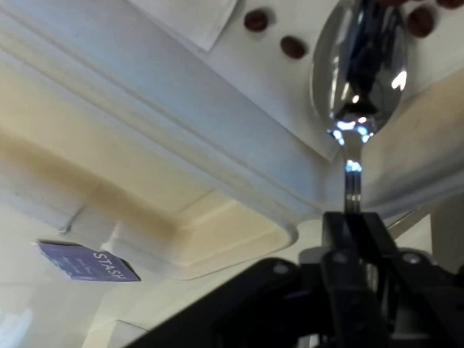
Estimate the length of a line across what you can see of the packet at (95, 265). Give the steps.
Real span ≈ 9.1 cm
Edges: (42, 254), (138, 275)
Span in the image = √((138 − 42)² + (275 − 254)²) = 98 px
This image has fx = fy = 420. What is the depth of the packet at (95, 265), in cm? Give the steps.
Depth = focal length × real span ÷ span in the image = 420 × 9.1 ÷ 98 = 39.0 cm
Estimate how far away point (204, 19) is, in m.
0.166
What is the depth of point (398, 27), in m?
0.148
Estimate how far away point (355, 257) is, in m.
0.129
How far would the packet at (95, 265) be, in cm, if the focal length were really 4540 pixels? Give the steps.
Depth = focal length × real span ÷ span in the image = 4540 × 9.1 ÷ 98 = 421.6 cm
